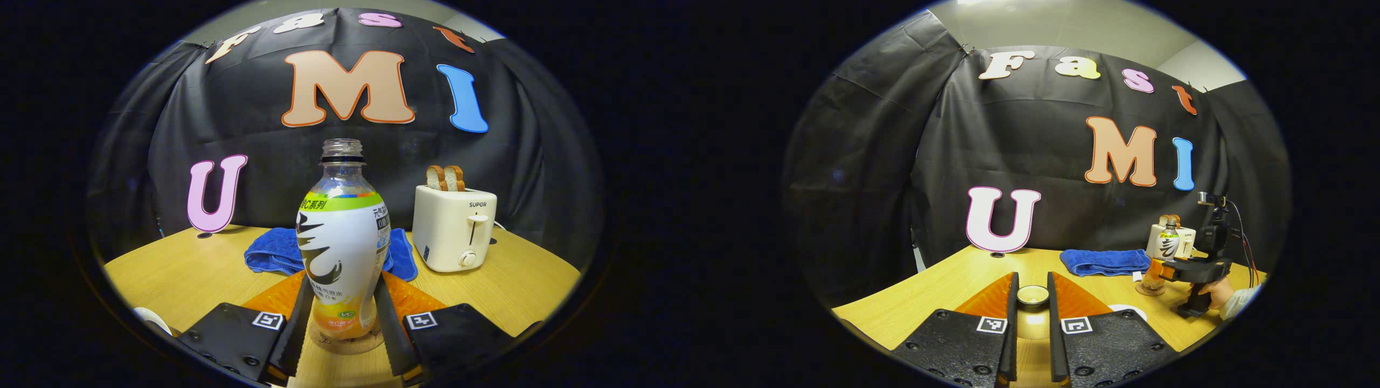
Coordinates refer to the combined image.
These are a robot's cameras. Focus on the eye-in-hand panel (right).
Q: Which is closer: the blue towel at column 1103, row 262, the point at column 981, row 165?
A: the blue towel at column 1103, row 262
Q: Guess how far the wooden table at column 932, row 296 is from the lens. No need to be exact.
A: The depth is 25 centimeters.
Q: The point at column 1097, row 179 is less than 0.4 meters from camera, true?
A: Nope
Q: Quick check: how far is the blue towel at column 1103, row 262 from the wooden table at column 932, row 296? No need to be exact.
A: They're about 51 centimeters apart.
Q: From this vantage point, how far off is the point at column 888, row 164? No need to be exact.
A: It's about 56 centimeters away.
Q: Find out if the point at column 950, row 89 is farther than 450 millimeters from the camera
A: Yep
